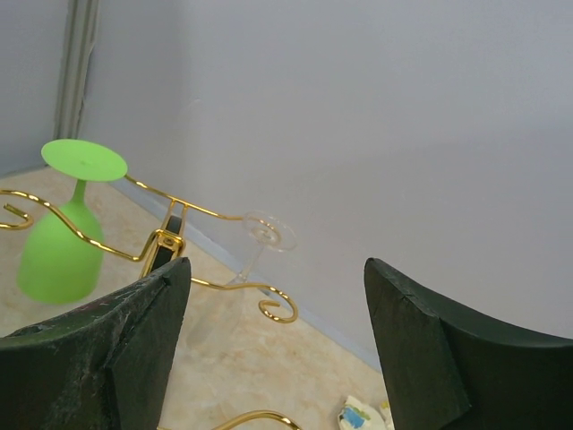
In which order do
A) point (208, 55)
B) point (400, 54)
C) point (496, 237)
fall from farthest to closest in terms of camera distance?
point (208, 55) > point (496, 237) > point (400, 54)

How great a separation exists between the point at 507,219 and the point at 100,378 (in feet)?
1.91

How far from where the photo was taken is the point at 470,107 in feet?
1.61

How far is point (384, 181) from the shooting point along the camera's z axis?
573 mm

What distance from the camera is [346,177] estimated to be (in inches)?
23.40

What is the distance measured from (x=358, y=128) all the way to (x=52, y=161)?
41.9 cm

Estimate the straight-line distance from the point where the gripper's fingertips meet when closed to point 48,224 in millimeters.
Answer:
330

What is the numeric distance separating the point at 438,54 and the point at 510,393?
1.726ft

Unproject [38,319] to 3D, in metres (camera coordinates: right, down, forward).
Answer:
(-0.332, 0.135, 0.463)

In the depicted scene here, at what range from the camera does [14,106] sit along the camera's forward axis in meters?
0.65

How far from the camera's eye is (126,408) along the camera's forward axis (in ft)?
0.29

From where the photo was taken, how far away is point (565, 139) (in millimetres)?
464

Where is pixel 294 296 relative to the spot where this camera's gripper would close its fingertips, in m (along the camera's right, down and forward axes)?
(0.019, 0.139, 0.567)

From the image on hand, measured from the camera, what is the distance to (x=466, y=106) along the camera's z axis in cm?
49.3

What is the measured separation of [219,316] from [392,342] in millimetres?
527

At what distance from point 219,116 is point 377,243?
36.5 cm

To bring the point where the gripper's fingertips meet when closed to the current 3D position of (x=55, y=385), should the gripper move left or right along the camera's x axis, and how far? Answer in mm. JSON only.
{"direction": "left", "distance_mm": 37}

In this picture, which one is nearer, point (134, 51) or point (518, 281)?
point (518, 281)

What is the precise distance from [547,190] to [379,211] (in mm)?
238

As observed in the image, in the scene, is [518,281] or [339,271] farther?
[339,271]

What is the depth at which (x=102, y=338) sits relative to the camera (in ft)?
0.25

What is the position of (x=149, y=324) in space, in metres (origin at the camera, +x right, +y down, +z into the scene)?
(-0.041, 0.032, 0.103)

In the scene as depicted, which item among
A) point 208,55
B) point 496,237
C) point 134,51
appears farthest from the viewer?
point 134,51

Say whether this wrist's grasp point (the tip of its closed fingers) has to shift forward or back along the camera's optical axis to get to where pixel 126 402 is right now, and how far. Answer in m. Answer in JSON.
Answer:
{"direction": "back", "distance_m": 0.060}

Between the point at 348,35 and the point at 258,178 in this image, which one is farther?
the point at 258,178

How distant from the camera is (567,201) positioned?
48.7cm

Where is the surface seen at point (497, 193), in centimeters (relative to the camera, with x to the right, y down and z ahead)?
(31.3, -3.5, 51.7)
